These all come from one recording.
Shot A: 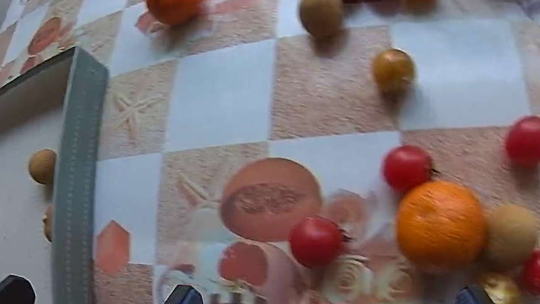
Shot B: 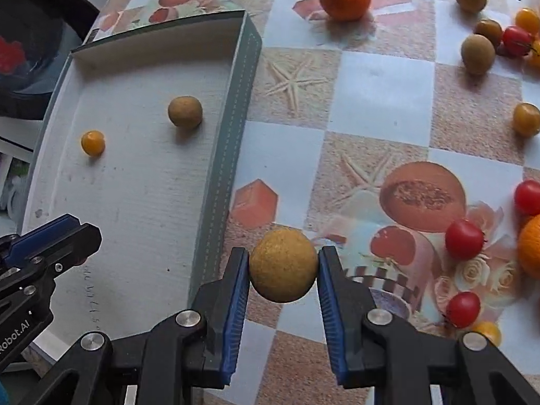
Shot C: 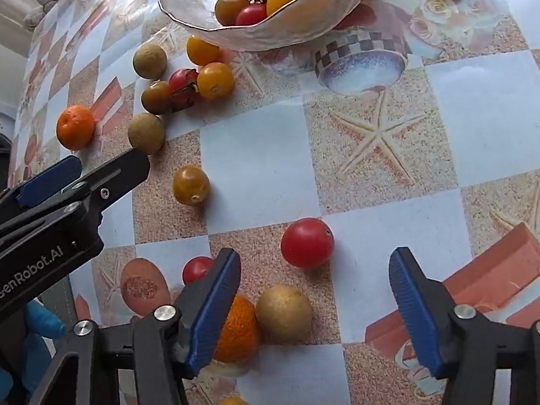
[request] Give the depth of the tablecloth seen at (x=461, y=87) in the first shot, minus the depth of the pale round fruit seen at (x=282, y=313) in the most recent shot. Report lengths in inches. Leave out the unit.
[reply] 2.4
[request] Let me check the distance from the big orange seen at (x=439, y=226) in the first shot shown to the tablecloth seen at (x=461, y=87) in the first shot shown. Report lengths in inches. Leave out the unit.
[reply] 3.2
